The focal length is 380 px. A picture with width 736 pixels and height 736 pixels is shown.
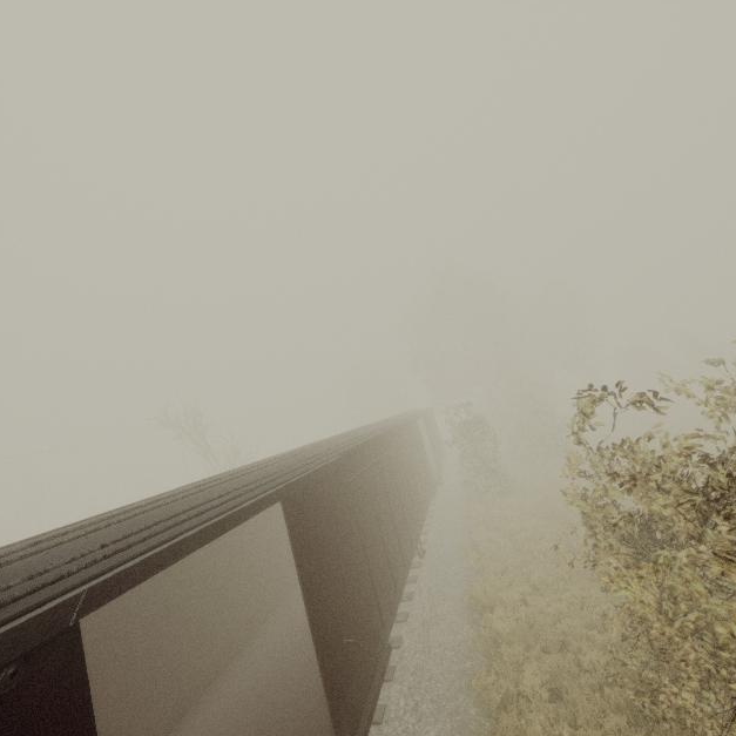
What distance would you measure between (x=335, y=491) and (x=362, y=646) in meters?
2.34

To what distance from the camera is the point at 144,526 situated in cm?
349

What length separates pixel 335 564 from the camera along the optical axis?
5.96m

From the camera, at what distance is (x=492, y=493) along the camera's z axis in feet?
66.8

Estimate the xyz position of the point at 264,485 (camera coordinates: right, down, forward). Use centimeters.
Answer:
(-139, 160, 506)

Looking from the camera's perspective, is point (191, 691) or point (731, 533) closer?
point (731, 533)

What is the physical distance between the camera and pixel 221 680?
7168 mm

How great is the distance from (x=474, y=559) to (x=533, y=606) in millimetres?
3111

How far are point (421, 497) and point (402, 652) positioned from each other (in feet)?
21.2

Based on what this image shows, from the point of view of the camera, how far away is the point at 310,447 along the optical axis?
29.9 feet

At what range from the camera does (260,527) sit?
9902 mm

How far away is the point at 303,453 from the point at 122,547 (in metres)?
5.10

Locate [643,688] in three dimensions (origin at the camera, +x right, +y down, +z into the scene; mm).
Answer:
(4400, 5130, 5924)

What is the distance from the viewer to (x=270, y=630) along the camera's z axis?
28.0ft

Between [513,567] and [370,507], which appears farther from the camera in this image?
[513,567]

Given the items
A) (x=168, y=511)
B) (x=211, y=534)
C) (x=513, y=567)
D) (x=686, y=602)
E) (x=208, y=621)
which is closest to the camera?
(x=211, y=534)

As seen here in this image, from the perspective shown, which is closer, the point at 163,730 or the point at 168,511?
the point at 168,511

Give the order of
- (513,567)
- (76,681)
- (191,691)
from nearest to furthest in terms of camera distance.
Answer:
(76,681) → (191,691) → (513,567)

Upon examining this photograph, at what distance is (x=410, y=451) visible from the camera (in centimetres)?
1514
